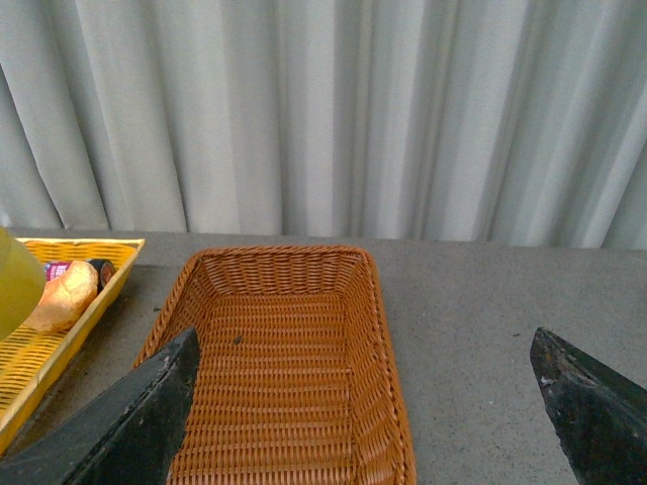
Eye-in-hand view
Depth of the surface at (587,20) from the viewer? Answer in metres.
Approximately 0.534 metres.

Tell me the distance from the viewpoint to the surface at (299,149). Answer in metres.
About 0.658 metres.

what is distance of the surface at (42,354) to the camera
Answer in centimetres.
Estimated at 46.2 centimetres.

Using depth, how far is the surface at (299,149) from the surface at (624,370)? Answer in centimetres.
I get 52.7 centimetres.

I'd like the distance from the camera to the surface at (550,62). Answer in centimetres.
The surface at (550,62) sits about 58.5 centimetres away.

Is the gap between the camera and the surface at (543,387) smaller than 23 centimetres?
yep

